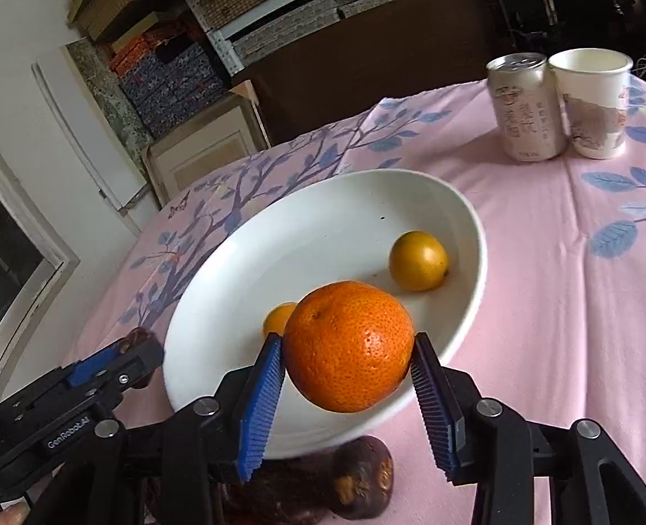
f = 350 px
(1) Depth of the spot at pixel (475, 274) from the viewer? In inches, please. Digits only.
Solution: 6.8
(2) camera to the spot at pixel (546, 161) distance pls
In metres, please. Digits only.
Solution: 0.252
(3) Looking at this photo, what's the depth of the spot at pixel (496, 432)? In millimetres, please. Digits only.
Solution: 63
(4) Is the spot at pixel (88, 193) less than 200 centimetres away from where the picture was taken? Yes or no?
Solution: yes
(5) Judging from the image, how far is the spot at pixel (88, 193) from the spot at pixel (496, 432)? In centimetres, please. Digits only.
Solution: 156.4
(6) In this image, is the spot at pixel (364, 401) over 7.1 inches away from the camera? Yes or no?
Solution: no
